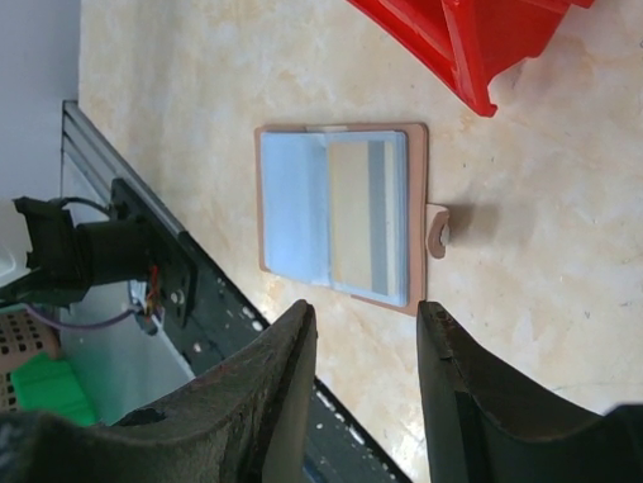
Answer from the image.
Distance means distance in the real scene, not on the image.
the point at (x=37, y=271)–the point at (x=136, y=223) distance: 106 mm.
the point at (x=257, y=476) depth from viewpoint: 77 mm.
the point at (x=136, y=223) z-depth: 568 mm.
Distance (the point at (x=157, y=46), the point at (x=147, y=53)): 27 mm.
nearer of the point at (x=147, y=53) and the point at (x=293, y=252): The point at (x=293, y=252).
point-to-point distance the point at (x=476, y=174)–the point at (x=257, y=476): 209 mm.
